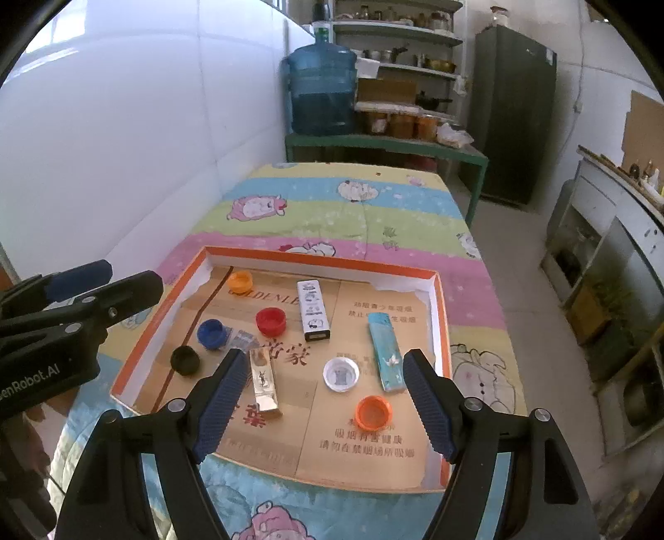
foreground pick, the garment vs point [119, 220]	Can't see any garment.
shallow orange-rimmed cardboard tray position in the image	[323, 263]
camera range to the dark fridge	114.1 centimetres.
